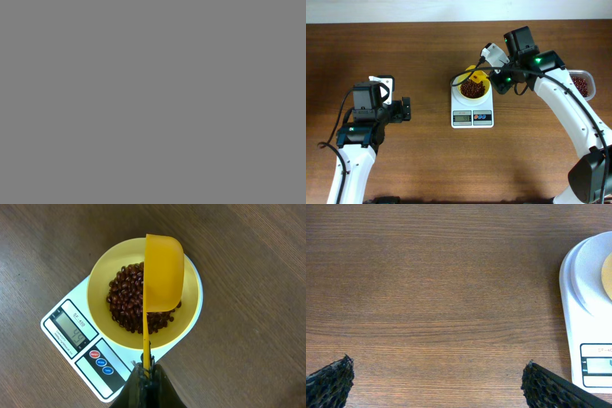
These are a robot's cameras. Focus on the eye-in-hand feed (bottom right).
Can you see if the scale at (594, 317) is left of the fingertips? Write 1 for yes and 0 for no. 0
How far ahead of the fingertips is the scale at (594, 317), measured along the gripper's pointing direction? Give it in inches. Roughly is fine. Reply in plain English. The approach-axis offset between the TCP and the scale at (594, 317) is 6in.
